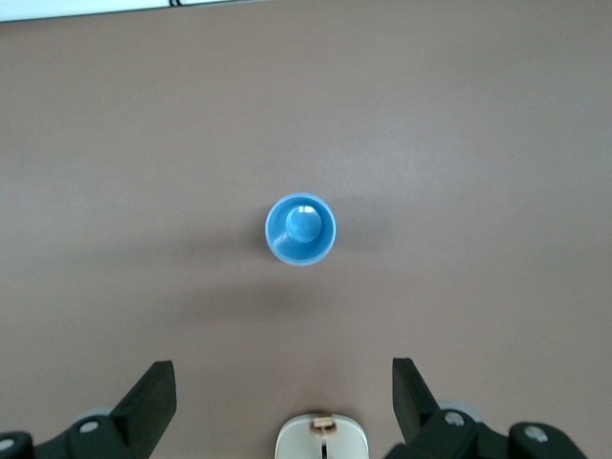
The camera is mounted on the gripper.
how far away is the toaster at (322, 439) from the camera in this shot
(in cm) 49.6cm
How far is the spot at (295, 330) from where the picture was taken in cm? 54.9cm
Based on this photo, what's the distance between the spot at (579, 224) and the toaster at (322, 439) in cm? 47.0cm
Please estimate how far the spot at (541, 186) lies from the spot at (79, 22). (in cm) 69.2cm
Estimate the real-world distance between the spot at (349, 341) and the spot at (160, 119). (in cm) 42.4cm
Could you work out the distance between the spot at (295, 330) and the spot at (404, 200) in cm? 24.8cm
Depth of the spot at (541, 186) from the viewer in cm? 51.9cm
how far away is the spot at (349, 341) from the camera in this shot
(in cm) 54.8cm
